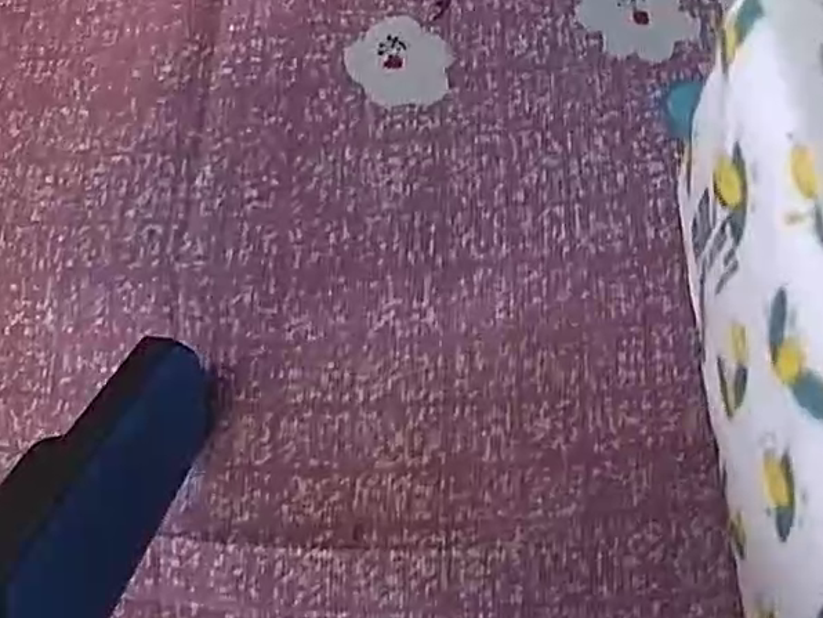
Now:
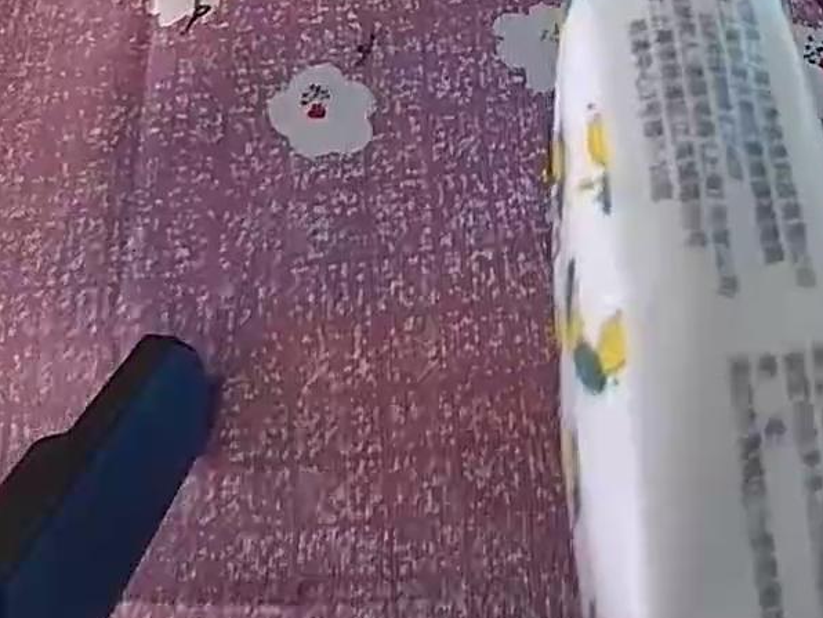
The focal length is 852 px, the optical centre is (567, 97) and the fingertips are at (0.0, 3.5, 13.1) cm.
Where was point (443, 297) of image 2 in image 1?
[514, 251]
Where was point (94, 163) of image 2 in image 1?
[163, 100]
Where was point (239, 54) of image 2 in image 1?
[316, 2]
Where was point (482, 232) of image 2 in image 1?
[555, 189]
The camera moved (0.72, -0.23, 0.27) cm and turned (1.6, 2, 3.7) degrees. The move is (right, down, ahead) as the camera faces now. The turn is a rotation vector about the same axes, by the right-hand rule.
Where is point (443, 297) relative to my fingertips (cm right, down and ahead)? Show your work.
Same point in image 1: (514, 251)
Lens distortion: small
Corrected for the turn = (514, 251) rotated by (-1.6, -2, -3.7) degrees = (495, 280)
Disparity in x = 495 - 443 = 52 px
Pixels from centre = 495 - 567 = -72 px
Depth = (focal length * move right - pixels from centre * move ahead) / disparity = (852 * 0.72 - (-72) * 0.27) / 52 = (613.44 - (-19.44)) / 52 = 632.88 / 52 = 12.2 cm
Right of the camera = (x - centre x) * depth / focal length = (443 - 567) * 12.2 / 852 = -1.8 cm
Down from the camera = (y - centre y) * depth / focal length = (297 - 97) * 12.2 / 852 = 2.9 cm
From the fingertips = (right, down, depth) - fingertips = (-1.8, 2.9, 12.2) - (0.0, 3.5, 13.1) = (-1.8, -0.6, -0.9) cm
Between the fingers? yes
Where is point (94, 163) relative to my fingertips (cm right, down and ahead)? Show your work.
Same point in image 1: (163, 100)
Lens distortion: too large to triangulate
Depth ~ 12.9 cm
Right of the camera ~ -8.1 cm
Down from the camera ~ 1.1 cm
From the fingertips = (right, down, depth) - fingertips = (-8.1, 1.1, 12.9) - (0.0, 3.5, 13.1) = (-8.1, -2.4, -0.2) cm
Between the fingers? no
